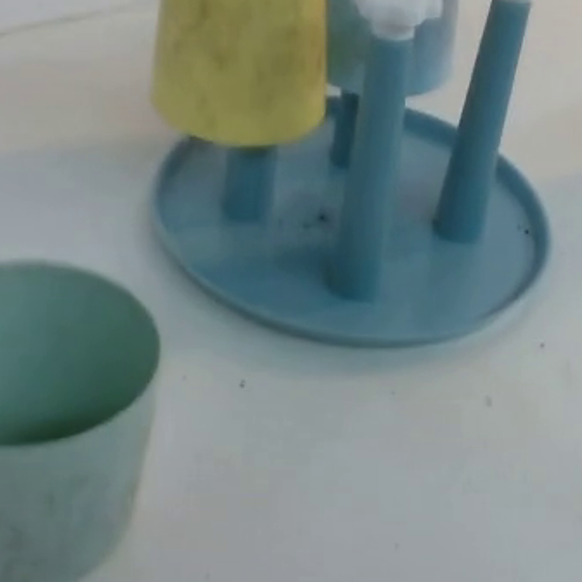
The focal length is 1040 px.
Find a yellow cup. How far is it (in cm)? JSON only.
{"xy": [238, 78], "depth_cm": 44.9}
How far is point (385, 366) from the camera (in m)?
0.45
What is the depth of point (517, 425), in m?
0.43
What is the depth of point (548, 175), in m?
0.57
